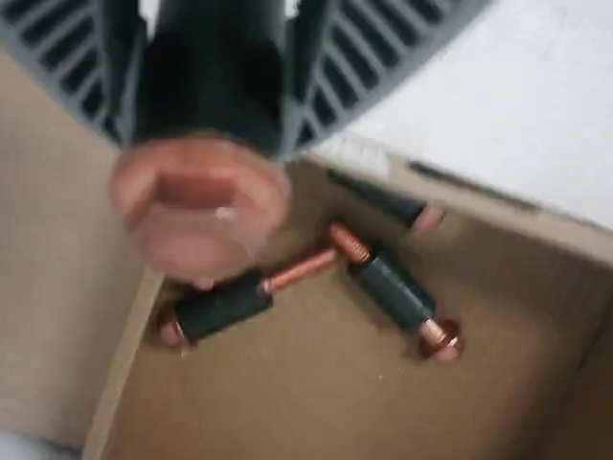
Compute the depth of the point at column 417, row 254 in camera coordinates. (in inches) Answer: 9.9 inches.
Find the depth of the point at column 512, row 428. (in inches) Answer: 9.6 inches.
i need the depth for the point at column 288, row 310
(in inches) Answer: 10.0 inches.
Depth estimate for the point at column 456, row 375, please. (in inches) Answer: 9.8 inches.
how far away is the point at column 443, row 237 from the camera in this shot
(in inches) Answer: 9.8 inches.
What is the depth value of the point at column 363, row 225? (in inches) Answer: 9.9 inches.
In this image, is the point at column 384, row 322 over 4 inches away from the camera? (yes/no) Answer: Yes.
